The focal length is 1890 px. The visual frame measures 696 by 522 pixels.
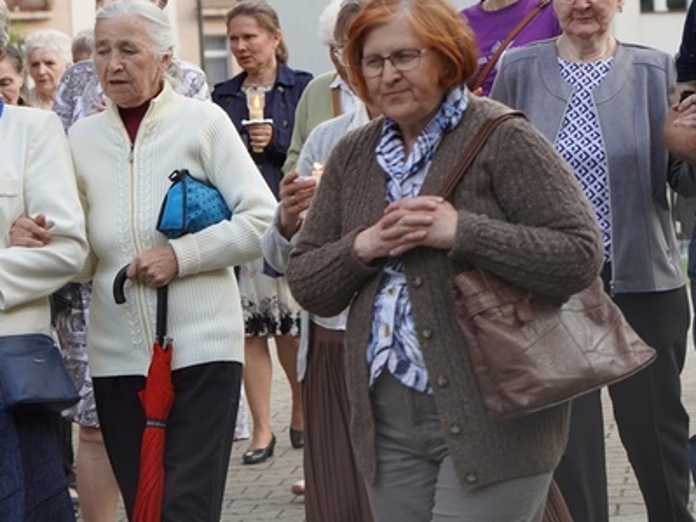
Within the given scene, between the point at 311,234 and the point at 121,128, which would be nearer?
the point at 311,234

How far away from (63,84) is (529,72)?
1.86m

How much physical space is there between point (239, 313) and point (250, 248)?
0.25 metres

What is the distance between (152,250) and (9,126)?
55 cm

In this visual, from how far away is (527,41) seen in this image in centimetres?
678

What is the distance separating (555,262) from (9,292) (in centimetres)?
174

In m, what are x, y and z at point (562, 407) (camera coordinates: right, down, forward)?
(0.50, 0.34, 4.44)

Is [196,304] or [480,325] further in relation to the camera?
[196,304]

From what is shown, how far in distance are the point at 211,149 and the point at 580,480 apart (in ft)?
5.26

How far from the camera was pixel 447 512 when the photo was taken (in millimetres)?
4254

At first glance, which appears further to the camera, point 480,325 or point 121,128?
point 121,128

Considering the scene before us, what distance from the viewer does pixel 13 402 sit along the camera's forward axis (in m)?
5.07

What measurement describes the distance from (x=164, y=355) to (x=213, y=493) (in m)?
0.44

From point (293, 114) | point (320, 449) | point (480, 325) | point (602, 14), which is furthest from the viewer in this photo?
point (293, 114)

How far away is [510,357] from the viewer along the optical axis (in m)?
4.15

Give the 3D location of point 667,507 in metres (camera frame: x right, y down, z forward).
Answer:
(1.08, 0.83, 6.46)

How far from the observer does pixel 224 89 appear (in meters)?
10.00

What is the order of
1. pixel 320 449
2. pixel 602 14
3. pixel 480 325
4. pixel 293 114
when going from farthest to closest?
pixel 293 114
pixel 602 14
pixel 320 449
pixel 480 325

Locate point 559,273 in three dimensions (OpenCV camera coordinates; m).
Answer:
(0.47, 0.03, 4.18)

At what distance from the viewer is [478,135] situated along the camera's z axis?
4.30 meters

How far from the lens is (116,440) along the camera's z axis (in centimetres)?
572

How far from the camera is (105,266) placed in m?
5.69

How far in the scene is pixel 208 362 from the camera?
5.57m
